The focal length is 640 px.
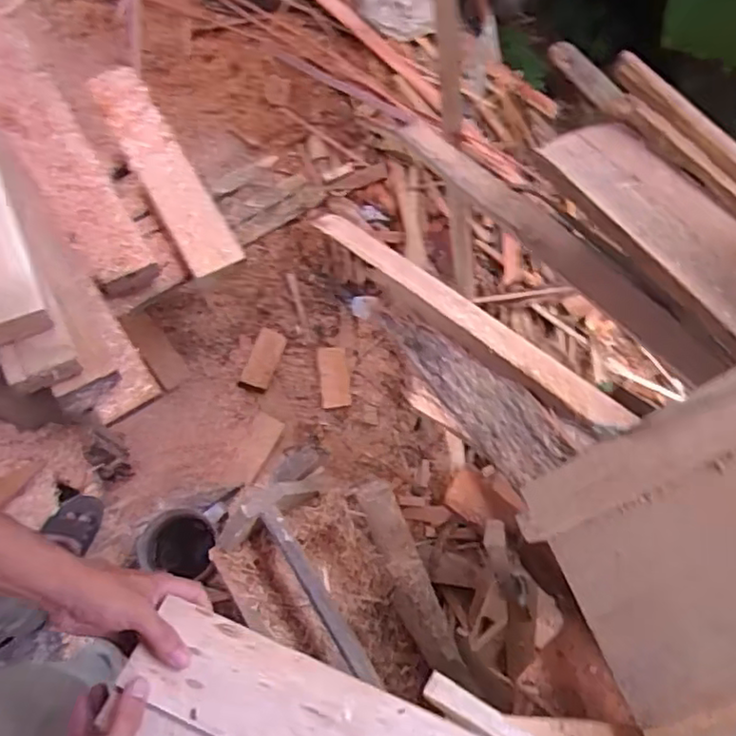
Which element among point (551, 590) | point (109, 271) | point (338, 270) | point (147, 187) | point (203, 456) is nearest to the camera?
point (551, 590)

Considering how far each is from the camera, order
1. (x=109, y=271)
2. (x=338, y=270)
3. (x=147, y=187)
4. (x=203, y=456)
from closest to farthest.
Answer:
(x=109, y=271) → (x=147, y=187) → (x=203, y=456) → (x=338, y=270)

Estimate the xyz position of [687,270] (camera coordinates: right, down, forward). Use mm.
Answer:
(377, -115, 757)

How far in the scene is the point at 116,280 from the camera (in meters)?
1.421

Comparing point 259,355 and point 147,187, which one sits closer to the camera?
point 147,187

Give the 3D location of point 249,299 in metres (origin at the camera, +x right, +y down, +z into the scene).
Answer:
(-0.398, -0.232, 2.161)

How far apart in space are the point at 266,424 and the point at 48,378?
930 millimetres

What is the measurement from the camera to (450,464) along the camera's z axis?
2.234 metres

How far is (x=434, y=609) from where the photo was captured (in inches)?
53.02

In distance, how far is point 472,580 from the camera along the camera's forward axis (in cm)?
213.4

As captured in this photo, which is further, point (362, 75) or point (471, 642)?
point (362, 75)

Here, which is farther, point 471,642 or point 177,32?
point 177,32

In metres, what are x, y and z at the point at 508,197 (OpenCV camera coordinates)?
(0.209, -0.255, 0.958)

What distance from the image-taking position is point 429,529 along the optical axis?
2.176 m

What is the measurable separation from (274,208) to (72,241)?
0.491 meters

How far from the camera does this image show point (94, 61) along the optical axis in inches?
97.36

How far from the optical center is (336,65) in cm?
239.4

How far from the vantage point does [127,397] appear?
121.6cm

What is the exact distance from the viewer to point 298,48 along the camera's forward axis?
2393 mm

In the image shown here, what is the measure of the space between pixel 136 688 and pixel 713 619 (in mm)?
525

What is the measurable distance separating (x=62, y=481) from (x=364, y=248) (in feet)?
3.260

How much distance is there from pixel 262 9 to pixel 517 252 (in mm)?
1333

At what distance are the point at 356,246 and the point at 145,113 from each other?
1.121 m
